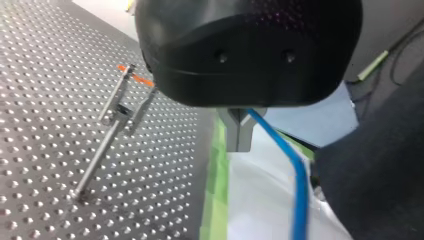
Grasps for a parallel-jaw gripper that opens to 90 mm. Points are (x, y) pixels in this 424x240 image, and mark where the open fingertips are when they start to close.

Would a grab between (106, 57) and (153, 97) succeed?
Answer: No

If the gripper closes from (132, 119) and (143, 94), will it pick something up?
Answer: Yes

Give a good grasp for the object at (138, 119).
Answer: [[108, 83], [154, 118]]

